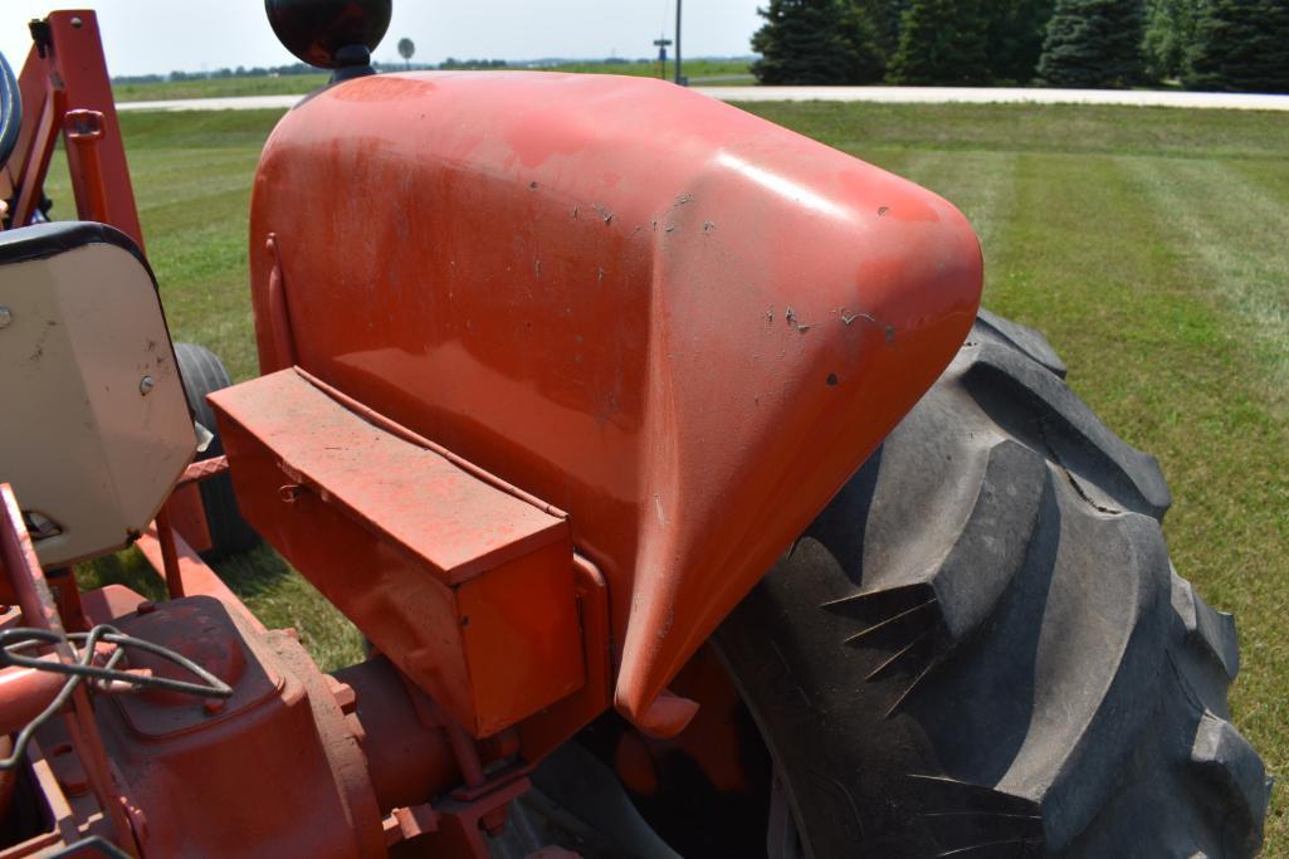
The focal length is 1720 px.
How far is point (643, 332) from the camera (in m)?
1.299
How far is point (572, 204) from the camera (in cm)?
133.6
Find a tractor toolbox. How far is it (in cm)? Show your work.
Pixel: (411, 548)
Edges: (225, 389), (576, 688)
Apparent size = sqrt((576 - 225)^2 + (688 - 389)^2) = 461 px
Actual size: about 38.0 cm
Distance from the camera = focal length * actual size / apparent size = 1720 * 38.0 / 461 = 141.8 cm
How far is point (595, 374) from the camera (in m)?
1.337
